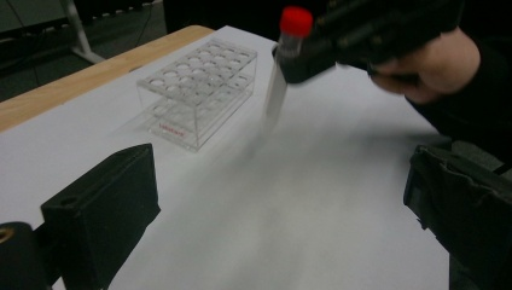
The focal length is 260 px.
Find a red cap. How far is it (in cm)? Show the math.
Pixel: (296, 23)
Opposite edges: (280, 21), (312, 21)
Size in the image = 312 - 280 = 32 px
Physical size ~ 2.2 cm
Distance = focal length * physical size / size in the image = 260 * 2.2 / 32 = 17.9 cm
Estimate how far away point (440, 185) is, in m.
0.074
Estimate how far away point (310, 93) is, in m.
0.448
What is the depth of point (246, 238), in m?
0.252
